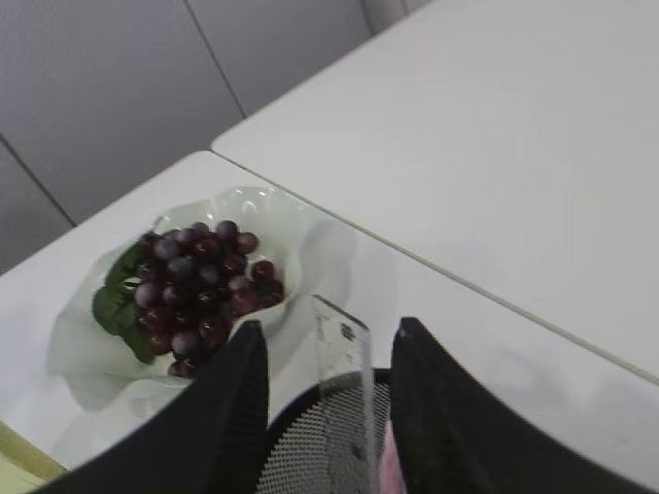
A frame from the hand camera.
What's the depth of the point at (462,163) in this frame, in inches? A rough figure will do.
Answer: 18in
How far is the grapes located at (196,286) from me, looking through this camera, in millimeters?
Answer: 371mm
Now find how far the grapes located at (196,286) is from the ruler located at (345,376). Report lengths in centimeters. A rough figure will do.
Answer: 23cm
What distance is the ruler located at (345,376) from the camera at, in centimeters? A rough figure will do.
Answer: 17cm
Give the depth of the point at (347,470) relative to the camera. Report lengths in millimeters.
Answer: 181mm
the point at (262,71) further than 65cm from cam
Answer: yes
